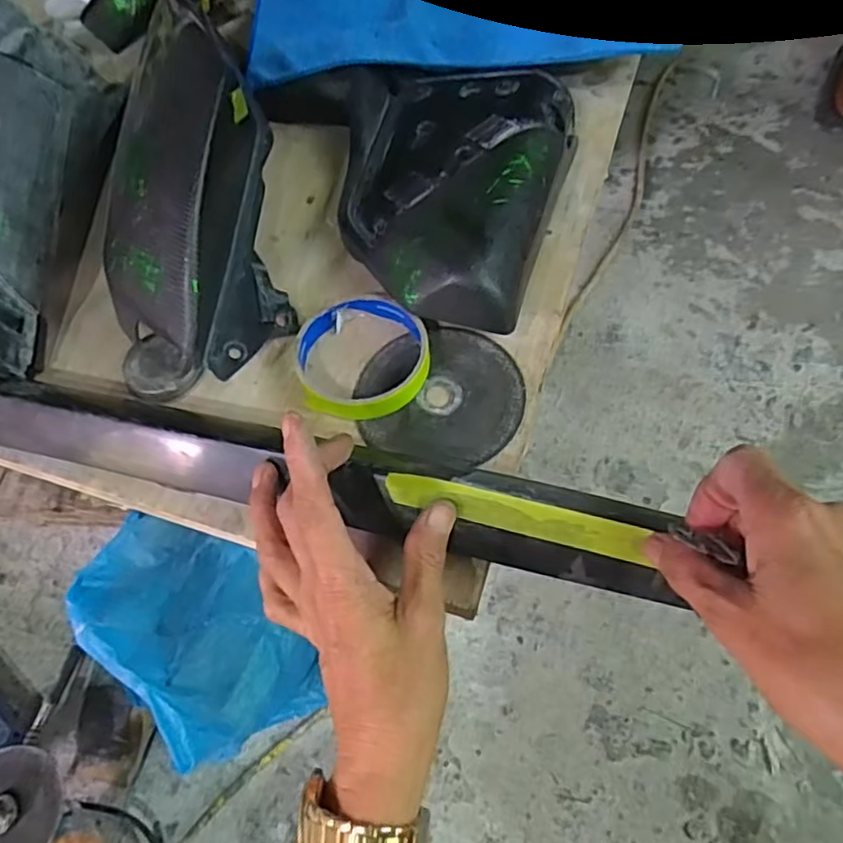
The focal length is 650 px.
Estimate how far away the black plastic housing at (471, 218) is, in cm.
46.4
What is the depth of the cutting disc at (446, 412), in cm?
40.8
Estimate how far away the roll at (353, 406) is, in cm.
40.9
